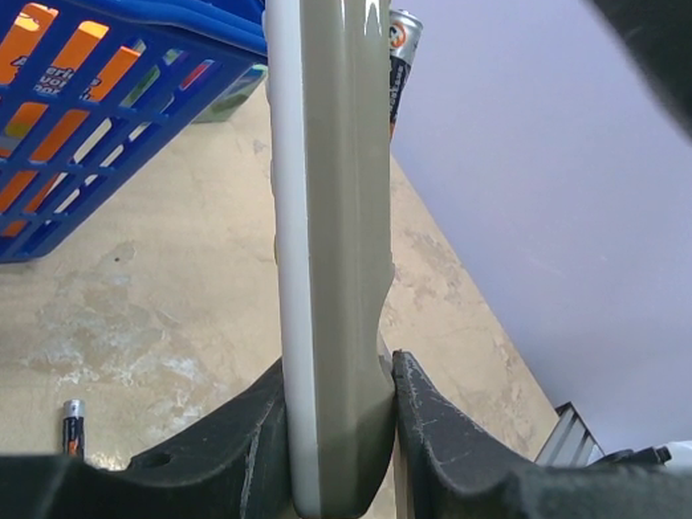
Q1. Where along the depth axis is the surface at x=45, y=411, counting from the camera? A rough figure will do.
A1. 27 centimeters.

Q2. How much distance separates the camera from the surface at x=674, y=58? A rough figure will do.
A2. 14 centimeters.

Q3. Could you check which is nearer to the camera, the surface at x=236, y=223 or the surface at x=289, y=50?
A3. The surface at x=289, y=50.

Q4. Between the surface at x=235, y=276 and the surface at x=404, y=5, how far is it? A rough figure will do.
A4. 65 centimeters.

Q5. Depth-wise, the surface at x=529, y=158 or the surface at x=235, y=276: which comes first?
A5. The surface at x=235, y=276.

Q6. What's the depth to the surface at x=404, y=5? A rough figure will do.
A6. 86 centimeters.

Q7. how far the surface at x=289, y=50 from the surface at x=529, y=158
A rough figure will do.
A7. 74 centimeters.

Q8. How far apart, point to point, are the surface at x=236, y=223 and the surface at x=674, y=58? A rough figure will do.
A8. 38 centimeters.

